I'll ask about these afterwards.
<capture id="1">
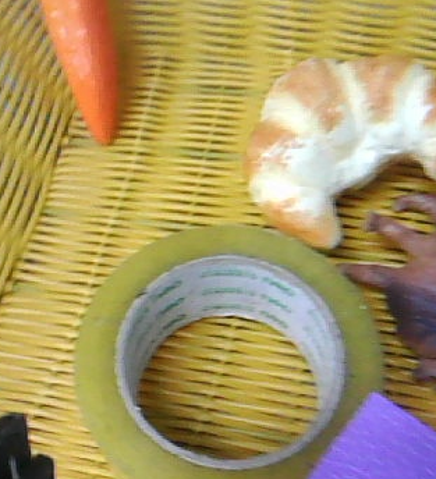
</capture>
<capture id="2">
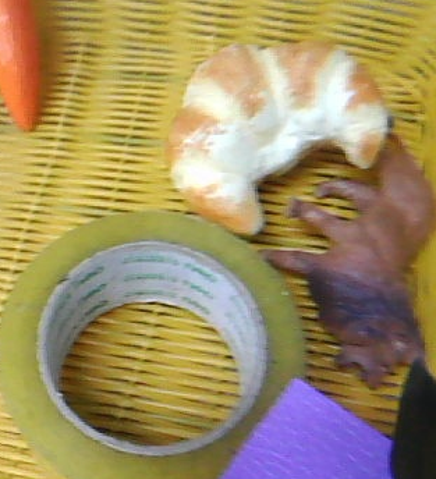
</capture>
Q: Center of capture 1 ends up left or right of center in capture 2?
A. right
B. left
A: B. left
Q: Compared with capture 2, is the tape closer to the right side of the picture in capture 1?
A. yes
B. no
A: A. yes
